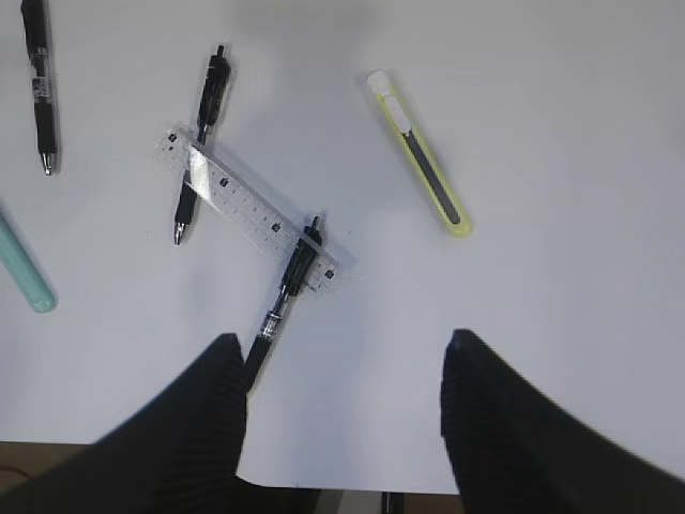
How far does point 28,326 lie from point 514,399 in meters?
0.41

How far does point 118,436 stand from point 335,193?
0.30m

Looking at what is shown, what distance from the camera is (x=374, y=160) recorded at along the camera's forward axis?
371 millimetres

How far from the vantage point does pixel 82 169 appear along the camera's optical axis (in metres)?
0.40

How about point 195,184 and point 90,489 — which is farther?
point 195,184

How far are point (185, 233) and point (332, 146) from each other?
0.12m

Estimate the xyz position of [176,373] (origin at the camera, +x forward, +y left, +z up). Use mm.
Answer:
(381, 121, -98)

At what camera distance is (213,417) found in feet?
0.31

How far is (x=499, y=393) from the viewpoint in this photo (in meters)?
0.09

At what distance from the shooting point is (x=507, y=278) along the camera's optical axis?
35.6 centimetres

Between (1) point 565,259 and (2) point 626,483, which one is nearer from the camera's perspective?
(2) point 626,483

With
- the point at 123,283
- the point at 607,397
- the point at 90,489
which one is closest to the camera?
the point at 90,489

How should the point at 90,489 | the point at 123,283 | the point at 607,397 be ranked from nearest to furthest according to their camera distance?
the point at 90,489 < the point at 607,397 < the point at 123,283

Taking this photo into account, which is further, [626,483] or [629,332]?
[629,332]

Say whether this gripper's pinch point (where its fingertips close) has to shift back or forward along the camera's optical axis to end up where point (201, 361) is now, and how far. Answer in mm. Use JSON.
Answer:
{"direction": "back", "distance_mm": 20}

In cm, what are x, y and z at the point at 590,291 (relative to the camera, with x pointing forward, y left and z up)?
(35.0, -16.3, -3.6)

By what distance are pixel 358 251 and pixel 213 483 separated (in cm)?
28.0

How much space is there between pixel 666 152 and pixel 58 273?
435mm

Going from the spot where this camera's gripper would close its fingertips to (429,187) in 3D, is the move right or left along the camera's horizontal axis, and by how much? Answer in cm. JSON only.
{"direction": "right", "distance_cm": 6.0}

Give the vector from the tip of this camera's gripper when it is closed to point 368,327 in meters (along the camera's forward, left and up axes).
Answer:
(0.245, -0.018, -0.037)

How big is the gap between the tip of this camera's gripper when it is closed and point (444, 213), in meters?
0.25

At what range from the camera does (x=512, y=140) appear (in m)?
0.36

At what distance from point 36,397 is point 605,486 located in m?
0.43

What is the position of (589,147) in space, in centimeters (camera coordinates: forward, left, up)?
(35.3, -16.3, 6.0)

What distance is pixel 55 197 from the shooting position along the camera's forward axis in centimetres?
39.9

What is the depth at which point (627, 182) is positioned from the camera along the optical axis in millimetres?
349

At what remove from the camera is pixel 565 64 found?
0.36 metres
